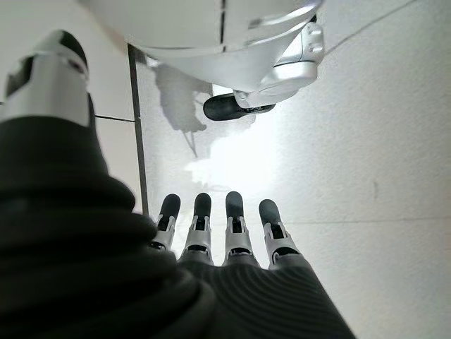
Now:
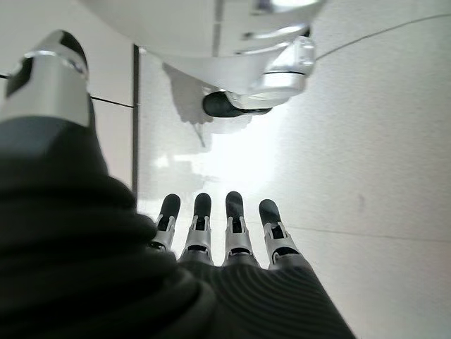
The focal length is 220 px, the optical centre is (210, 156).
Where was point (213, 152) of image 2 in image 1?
[220, 155]
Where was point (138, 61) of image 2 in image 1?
[136, 76]
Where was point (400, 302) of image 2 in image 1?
[427, 284]
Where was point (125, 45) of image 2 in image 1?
[122, 63]
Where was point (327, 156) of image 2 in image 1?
[335, 146]
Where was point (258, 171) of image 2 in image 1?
[267, 169]
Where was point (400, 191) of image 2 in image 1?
[414, 172]
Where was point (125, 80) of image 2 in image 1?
[124, 95]
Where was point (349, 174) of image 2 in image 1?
[360, 161]
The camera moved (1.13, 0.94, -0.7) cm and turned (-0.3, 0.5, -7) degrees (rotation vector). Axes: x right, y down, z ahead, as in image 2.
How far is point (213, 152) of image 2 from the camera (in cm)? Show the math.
Match in image 1: (220, 155)
Lens distortion: small
Without the rotation = (220, 155) rotated by (0.3, -0.5, 7) degrees = (218, 155)
Disparity in x = 218 − 213 = 5 px, too small to triangulate
Depth by eye ≈ 60.3 cm
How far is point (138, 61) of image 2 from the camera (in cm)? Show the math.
Match in image 1: (136, 76)
Lens distortion: small
Without the rotation = (136, 76) rotated by (0.3, -0.5, 7) degrees = (144, 66)
Disparity in x = 144 − 138 = 6 px, too small to triangulate
Depth by eye ≈ 56.5 cm
